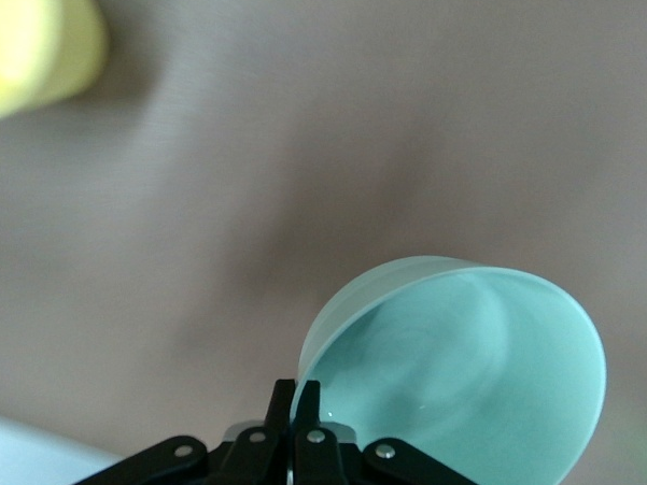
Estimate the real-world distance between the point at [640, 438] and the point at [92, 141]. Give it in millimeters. 442 millimeters
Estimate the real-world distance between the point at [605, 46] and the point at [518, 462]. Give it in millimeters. 219 millimeters
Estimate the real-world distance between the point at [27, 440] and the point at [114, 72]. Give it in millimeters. 209 millimeters
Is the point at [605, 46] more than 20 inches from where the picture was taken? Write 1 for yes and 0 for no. 0
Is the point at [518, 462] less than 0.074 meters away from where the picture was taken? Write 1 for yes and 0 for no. 0
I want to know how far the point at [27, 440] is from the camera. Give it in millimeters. 234 millimeters
